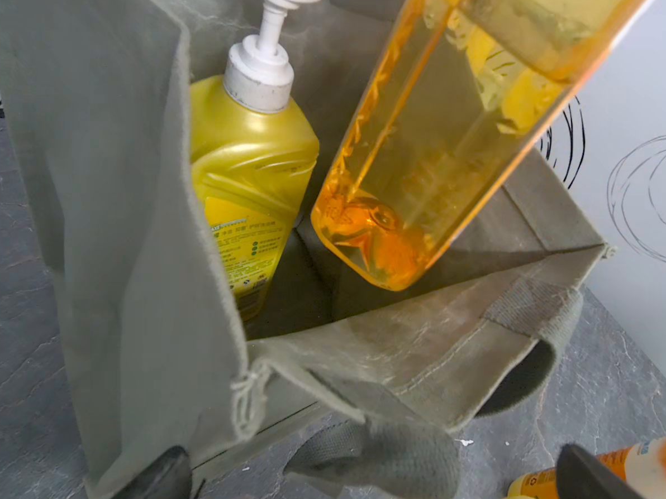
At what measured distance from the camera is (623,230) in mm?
606

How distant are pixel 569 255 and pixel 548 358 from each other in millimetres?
65

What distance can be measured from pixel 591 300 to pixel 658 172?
0.221 m

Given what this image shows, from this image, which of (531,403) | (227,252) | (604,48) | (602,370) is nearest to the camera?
(604,48)

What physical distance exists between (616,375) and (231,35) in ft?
2.119

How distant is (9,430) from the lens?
0.944ft

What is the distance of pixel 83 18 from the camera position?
12.2cm

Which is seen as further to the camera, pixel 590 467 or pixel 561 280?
pixel 561 280

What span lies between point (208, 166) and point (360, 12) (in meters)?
0.135

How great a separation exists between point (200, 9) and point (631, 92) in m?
0.667

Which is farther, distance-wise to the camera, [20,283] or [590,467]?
[20,283]

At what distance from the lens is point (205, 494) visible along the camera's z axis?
0.299 meters

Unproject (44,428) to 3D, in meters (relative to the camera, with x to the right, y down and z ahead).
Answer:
(-0.204, 0.120, 0.294)

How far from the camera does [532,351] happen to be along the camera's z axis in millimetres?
140

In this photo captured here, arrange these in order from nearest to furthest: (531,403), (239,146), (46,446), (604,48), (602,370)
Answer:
(604,48) < (239,146) < (46,446) < (531,403) < (602,370)

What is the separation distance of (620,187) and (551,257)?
571mm

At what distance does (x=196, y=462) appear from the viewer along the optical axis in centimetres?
11.1

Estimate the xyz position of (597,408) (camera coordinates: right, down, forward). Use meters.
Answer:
(0.363, 0.204, 0.478)

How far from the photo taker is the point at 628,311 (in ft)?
2.065

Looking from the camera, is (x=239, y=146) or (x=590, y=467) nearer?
(x=590, y=467)

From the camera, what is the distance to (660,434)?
0.488 metres

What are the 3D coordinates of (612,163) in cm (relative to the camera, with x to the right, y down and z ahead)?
(48.4, -13.9, 59.6)

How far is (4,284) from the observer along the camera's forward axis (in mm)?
339
